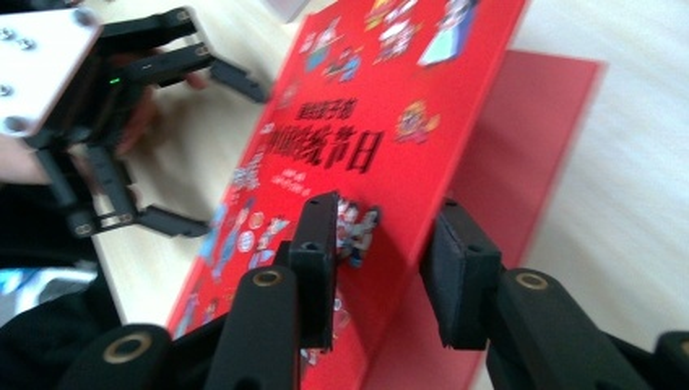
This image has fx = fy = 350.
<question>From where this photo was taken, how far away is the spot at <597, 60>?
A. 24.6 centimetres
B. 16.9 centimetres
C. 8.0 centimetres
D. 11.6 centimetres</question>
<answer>B.</answer>
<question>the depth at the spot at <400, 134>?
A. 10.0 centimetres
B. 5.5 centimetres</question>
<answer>A.</answer>
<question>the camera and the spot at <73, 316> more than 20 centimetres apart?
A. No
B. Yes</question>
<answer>B.</answer>
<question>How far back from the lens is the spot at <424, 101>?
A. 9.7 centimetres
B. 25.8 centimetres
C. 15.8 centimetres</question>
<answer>A.</answer>
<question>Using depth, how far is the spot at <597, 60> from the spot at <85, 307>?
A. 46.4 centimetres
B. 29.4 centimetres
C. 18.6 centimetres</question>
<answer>A.</answer>
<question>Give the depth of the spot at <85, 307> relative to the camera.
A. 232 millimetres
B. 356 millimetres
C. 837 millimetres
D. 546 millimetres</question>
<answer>B.</answer>
